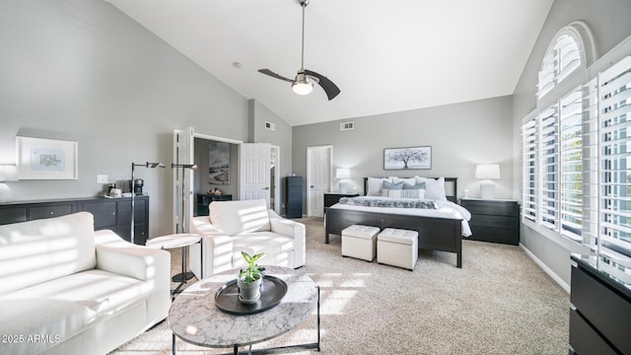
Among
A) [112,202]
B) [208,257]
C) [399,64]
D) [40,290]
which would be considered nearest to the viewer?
[40,290]

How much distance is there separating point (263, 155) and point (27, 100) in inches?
149

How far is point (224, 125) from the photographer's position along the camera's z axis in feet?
17.9

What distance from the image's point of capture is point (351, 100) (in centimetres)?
558

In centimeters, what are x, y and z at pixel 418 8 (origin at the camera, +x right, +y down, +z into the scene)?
(137, -225, 304)

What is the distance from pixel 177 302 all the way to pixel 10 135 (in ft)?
11.5

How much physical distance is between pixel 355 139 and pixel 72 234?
18.6ft

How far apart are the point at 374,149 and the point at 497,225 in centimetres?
307

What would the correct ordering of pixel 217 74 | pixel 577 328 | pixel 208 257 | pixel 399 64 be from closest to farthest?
pixel 577 328 → pixel 208 257 → pixel 399 64 → pixel 217 74

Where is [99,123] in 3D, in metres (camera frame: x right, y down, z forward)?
(-3.37, -0.84, 3.56)

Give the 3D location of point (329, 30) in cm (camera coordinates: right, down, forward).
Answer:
(22, -231, 358)

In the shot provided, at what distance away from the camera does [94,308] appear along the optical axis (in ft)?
4.57

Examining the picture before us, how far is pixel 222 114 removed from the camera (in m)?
5.41

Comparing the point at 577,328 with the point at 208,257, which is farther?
the point at 208,257

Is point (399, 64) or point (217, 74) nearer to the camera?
point (399, 64)

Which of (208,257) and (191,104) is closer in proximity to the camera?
(208,257)

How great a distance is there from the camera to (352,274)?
114 inches

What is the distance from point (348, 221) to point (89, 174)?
414cm

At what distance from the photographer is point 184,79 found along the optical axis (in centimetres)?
466

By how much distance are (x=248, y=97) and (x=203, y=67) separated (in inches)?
49.0

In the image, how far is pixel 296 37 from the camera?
384cm

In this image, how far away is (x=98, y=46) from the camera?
3.52 meters

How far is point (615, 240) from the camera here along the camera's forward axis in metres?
1.67
